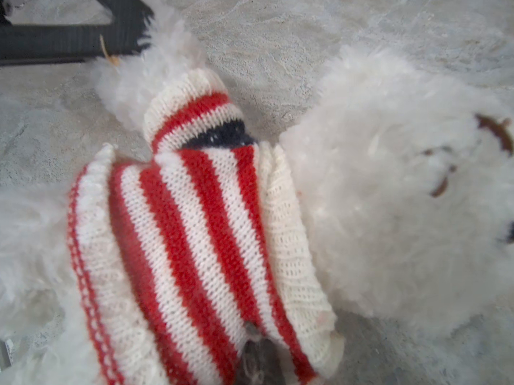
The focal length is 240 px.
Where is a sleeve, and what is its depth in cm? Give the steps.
Location: (195, 119)
Edge pixels: (146, 113), (237, 107)
Apparent size = sqrt((237 - 146)^2 + (113 - 107)^2) = 91 px
Real size: about 3.9 cm
Distance from the camera = focal length * real size / apparent size = 240 * 3.9 / 91 = 10.3 cm
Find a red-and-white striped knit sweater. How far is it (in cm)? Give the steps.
Location: (192, 258)
Edge pixels: (81, 298), (304, 228)
Apparent size = sqrt((304 - 81)^2 + (298 - 228)^2) = 234 px
Real size: about 7.8 cm
Distance from the camera = focal length * real size / apparent size = 240 * 7.8 / 234 = 8.0 cm
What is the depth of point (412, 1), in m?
0.248
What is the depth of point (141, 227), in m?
0.088
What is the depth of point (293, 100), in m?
0.218
